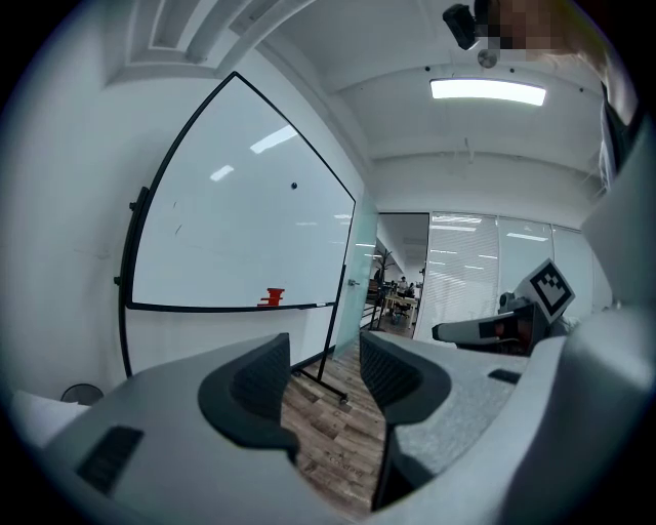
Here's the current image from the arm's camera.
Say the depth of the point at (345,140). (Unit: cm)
Roughly 204.2 centimeters.
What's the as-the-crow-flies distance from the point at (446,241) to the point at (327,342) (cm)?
Roughly 227.4 centimeters.
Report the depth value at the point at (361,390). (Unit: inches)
Roughly 48.4 inches.
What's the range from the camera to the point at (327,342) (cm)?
Roughly 121.4 centimeters.
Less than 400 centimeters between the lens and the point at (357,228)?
Yes.
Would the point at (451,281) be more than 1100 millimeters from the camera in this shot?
Yes.
